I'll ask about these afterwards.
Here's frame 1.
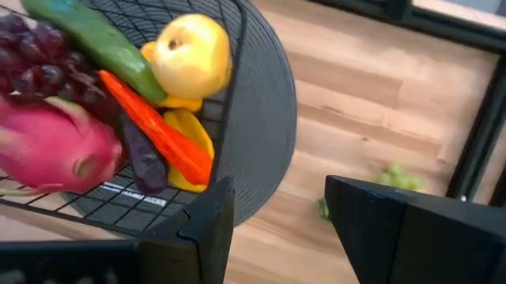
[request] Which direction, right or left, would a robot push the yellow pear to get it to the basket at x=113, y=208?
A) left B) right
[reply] A)
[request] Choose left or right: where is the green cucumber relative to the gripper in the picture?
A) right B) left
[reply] B)
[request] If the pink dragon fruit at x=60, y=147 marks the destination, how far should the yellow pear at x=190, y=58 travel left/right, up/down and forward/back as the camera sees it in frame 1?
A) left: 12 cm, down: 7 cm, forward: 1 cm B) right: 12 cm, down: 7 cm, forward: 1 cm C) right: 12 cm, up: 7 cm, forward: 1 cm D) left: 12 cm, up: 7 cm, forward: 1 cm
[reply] A)
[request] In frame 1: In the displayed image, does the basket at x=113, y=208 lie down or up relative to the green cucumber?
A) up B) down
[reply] B)
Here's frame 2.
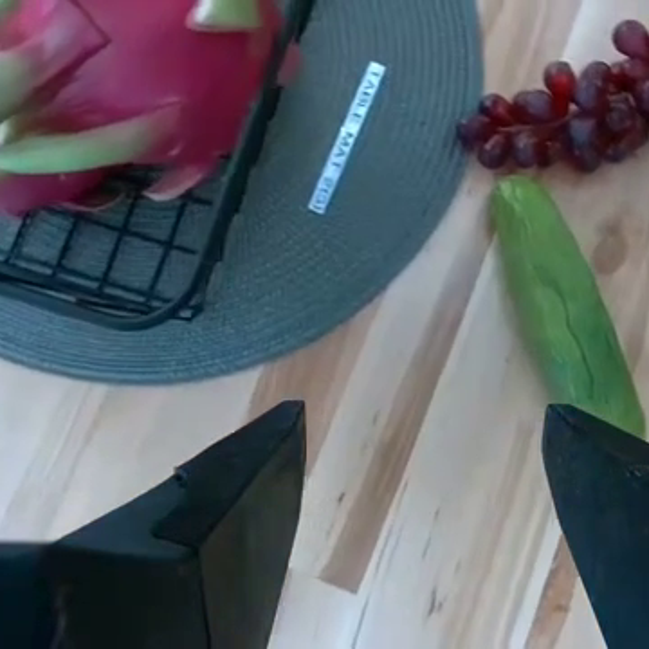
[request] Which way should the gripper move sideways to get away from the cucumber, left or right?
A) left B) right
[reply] A)
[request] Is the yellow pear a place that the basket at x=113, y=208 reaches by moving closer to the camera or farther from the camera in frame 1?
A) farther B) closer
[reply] B)
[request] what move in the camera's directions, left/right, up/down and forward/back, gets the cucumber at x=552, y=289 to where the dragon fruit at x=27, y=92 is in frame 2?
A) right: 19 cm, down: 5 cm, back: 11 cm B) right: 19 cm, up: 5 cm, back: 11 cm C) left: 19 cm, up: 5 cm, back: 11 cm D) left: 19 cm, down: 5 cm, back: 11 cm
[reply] C)
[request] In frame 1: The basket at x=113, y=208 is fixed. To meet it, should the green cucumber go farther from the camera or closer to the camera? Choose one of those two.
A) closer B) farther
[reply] B)
